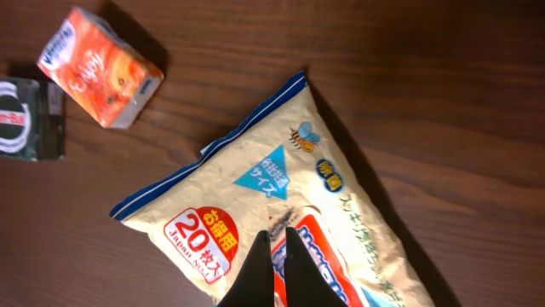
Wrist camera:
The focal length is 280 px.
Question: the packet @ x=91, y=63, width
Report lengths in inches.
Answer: Around 2.1 in

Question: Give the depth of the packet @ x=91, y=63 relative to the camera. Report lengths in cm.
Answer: Around 18.5 cm

